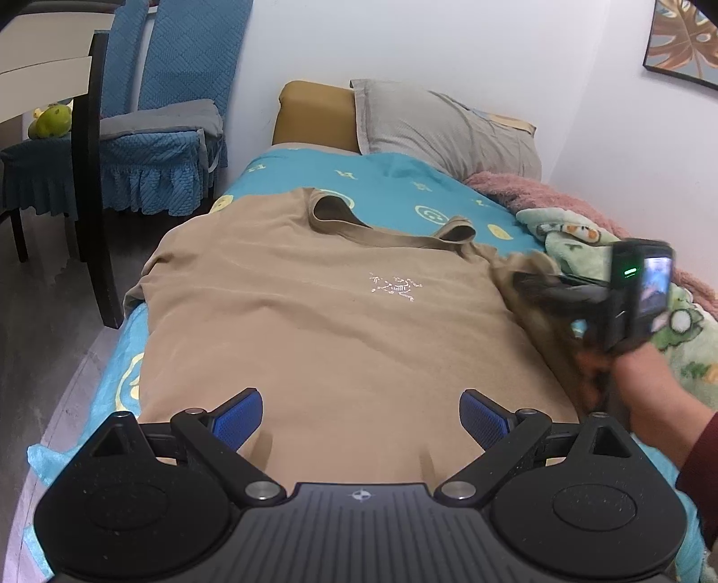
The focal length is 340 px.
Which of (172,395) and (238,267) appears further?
(238,267)

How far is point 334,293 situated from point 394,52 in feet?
3.411

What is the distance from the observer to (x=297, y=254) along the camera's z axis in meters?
0.351

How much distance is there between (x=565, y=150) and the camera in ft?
3.627

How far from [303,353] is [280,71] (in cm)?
109.4

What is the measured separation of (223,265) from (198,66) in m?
1.013

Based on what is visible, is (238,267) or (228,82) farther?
(228,82)

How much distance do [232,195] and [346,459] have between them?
47.9 cm

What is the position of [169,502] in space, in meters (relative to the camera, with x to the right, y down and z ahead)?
(-0.037, 0.037, 0.050)

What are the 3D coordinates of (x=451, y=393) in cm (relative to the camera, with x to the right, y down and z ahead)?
(7.4, 6.6, 26.4)

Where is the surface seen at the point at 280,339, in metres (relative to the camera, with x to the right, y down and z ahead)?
(-0.065, 0.020, 0.260)

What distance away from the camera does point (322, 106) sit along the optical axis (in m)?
0.870

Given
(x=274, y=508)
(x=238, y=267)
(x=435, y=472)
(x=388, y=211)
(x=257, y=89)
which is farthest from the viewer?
(x=257, y=89)

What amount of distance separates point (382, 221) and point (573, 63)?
123.7cm

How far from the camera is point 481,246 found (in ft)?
1.596

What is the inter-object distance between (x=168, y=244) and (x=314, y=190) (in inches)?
8.43

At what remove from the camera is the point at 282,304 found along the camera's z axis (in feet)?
0.938

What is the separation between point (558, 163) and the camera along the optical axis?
1150mm

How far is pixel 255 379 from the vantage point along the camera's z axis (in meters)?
0.221

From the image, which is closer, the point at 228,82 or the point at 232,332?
the point at 232,332

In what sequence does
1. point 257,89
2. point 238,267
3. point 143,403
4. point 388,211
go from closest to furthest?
point 143,403
point 238,267
point 388,211
point 257,89

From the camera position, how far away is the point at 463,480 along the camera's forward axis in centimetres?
6.3

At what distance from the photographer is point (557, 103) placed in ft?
3.213
